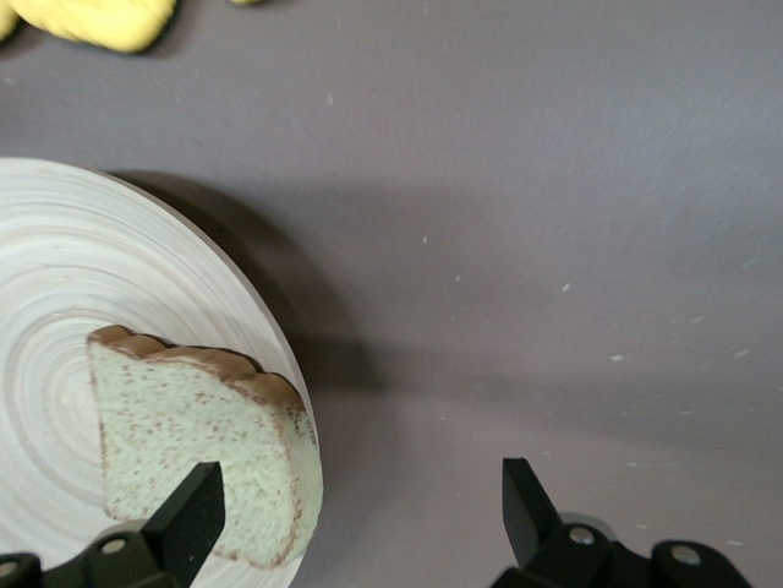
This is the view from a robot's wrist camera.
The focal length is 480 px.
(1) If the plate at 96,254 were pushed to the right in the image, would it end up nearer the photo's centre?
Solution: Yes.
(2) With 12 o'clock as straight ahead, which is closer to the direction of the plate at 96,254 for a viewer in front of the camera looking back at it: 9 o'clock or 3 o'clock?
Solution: 3 o'clock.
